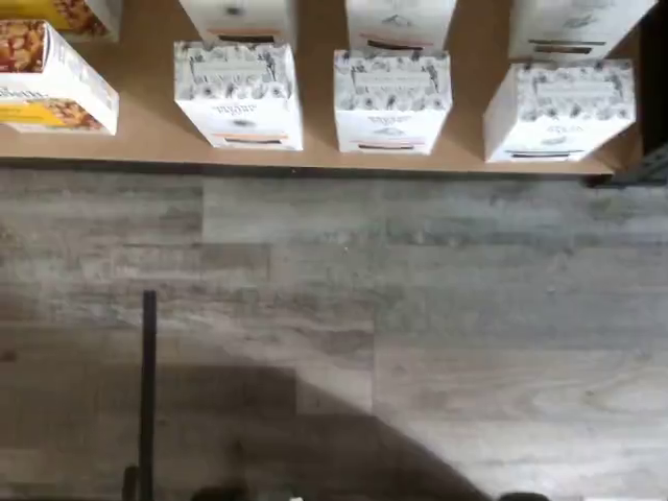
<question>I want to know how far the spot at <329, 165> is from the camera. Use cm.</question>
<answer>I'd say 84.1 centimetres.</answer>
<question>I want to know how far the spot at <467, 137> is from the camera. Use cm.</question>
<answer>I'd say 83.8 centimetres.</answer>
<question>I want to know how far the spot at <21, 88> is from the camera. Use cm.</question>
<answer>I'd say 68.5 centimetres.</answer>
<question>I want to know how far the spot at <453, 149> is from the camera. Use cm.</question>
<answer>I'd say 83.8 centimetres.</answer>
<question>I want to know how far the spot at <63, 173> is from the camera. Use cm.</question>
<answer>I'd say 92.0 centimetres.</answer>
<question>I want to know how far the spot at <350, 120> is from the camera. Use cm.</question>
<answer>I'd say 69.2 centimetres.</answer>
